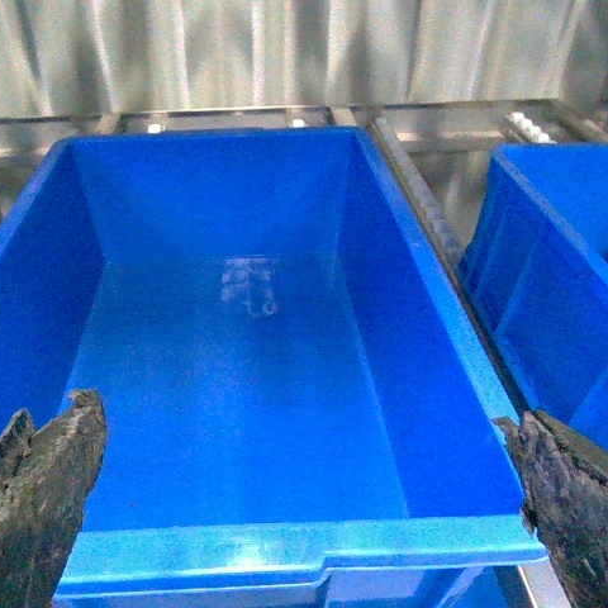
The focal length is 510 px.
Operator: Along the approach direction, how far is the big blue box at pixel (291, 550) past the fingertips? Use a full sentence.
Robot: Projected onto the approach axis, the distance from the fingertips to the big blue box at pixel (291, 550) comes to 6.2 centimetres.
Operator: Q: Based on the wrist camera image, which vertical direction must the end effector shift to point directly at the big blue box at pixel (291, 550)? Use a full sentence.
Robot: In this camera frame, the fingers aim at the big blue box at pixel (291, 550) once they move down.
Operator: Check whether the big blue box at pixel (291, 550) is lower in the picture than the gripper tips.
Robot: Yes.
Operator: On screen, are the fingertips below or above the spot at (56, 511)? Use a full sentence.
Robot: In the image, the fingertips are above the spot at (56, 511).
